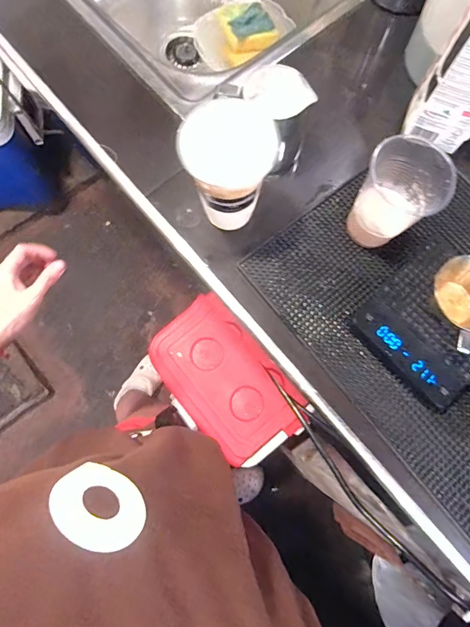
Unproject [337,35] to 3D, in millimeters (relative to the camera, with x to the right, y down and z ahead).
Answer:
(177, -478, 638)

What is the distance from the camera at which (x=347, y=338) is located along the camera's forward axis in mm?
424

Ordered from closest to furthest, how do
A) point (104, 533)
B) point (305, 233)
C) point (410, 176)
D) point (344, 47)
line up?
point (104, 533) < point (410, 176) < point (305, 233) < point (344, 47)

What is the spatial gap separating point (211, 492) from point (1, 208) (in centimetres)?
140.8

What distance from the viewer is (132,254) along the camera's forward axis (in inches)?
55.24

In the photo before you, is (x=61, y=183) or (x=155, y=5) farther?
(x=61, y=183)

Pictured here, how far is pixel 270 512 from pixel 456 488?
96.5 centimetres

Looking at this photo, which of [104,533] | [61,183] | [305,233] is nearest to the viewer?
[104,533]

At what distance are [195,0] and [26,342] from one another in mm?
1065

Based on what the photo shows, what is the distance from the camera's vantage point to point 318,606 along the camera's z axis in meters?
1.105

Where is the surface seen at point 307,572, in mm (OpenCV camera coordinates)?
(214, 759, 1134)

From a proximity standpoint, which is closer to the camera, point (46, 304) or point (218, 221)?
point (218, 221)

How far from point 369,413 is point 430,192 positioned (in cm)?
23.6

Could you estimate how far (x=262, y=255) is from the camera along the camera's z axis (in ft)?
1.459

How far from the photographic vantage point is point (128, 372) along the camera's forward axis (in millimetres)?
1281

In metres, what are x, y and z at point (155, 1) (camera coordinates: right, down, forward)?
(-0.171, -0.673, 0.794)

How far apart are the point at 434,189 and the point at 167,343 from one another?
2.087 feet

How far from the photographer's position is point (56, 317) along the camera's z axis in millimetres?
1298

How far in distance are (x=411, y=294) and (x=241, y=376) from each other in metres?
0.505

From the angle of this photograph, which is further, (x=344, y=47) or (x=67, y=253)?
(x=67, y=253)

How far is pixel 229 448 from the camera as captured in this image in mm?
828

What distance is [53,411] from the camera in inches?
48.40

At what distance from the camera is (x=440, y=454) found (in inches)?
15.62
